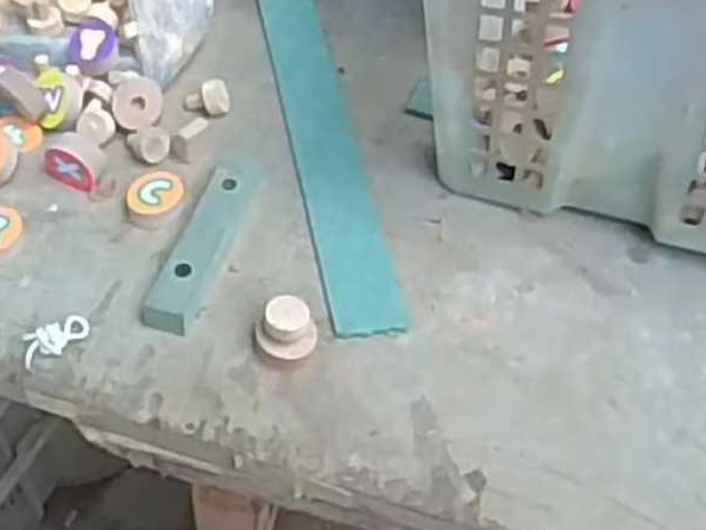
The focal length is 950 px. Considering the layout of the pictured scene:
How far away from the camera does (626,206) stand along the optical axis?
490 millimetres

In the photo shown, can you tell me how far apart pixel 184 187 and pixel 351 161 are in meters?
0.09

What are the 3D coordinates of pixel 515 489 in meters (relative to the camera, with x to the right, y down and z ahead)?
(0.068, 0.094, 0.402)

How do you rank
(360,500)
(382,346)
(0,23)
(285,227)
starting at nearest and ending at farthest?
(360,500), (382,346), (285,227), (0,23)

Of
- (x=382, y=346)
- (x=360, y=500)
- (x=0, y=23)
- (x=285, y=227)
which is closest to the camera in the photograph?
(x=360, y=500)

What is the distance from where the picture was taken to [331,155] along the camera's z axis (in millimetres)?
522

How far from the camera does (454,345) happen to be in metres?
0.45

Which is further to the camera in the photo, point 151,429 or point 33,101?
point 33,101

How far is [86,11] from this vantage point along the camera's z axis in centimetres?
55.8

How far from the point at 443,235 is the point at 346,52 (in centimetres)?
15.8

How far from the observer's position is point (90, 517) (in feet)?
3.92

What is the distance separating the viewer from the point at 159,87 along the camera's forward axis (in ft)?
1.72

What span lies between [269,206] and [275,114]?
0.248ft

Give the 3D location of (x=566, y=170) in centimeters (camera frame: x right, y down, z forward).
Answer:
(10.6, -4.7, 47.8)

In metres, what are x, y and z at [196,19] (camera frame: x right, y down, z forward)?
(-0.092, -0.144, 0.552)

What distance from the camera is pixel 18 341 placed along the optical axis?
42.7cm

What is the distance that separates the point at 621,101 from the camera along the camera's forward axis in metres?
0.44

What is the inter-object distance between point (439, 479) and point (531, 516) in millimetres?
40

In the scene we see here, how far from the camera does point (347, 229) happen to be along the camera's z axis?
488 millimetres

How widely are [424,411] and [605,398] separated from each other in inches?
3.24

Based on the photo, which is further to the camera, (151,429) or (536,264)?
(536,264)

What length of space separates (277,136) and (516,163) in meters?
0.14
